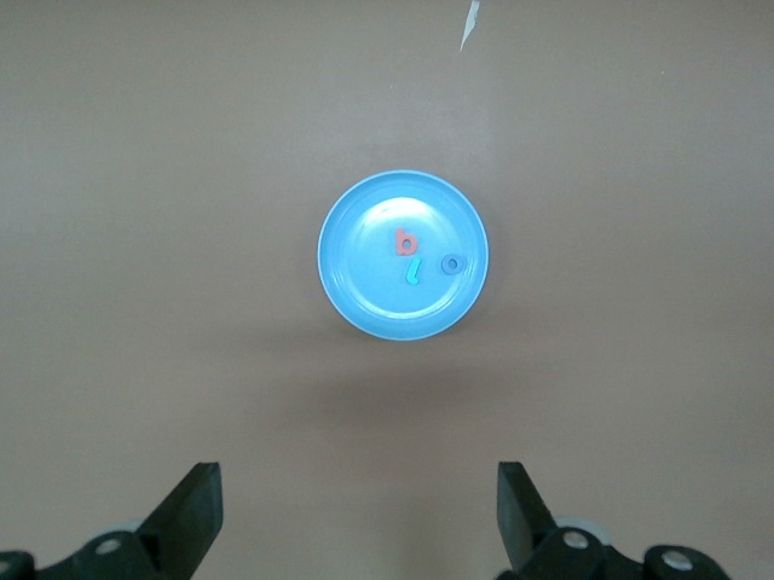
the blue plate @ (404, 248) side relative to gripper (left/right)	right
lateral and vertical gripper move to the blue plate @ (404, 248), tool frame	right: 2.6 cm; up: 8.3 cm
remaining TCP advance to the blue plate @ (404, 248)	40.3 cm
